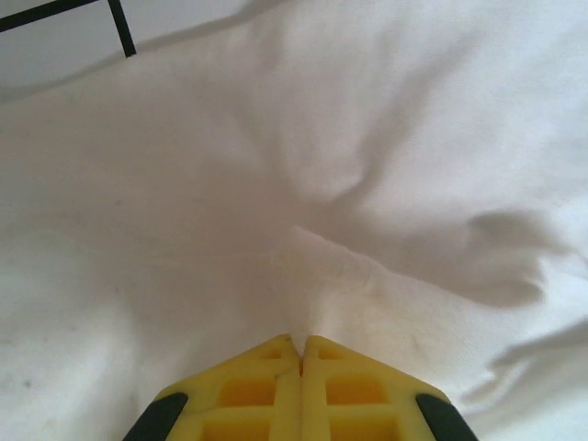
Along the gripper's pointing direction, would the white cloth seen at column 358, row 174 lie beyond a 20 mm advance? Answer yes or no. Yes.
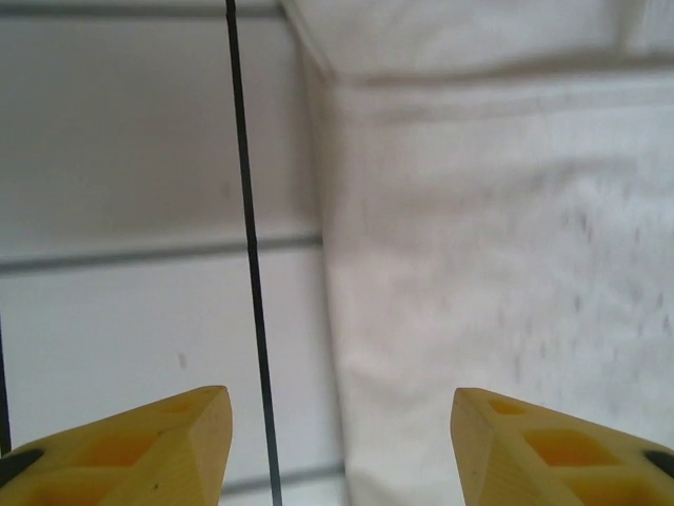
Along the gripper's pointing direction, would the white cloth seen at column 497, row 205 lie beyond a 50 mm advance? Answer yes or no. Yes.
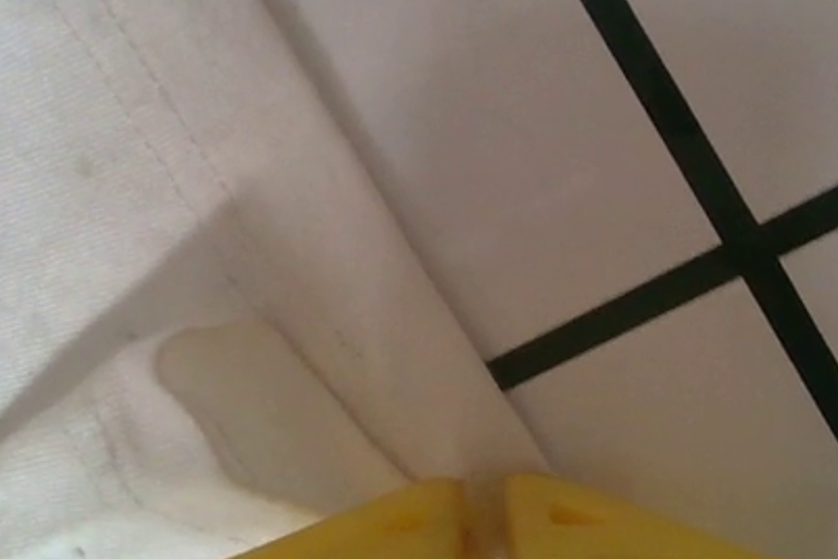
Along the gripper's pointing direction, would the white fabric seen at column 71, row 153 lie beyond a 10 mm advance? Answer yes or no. Yes.
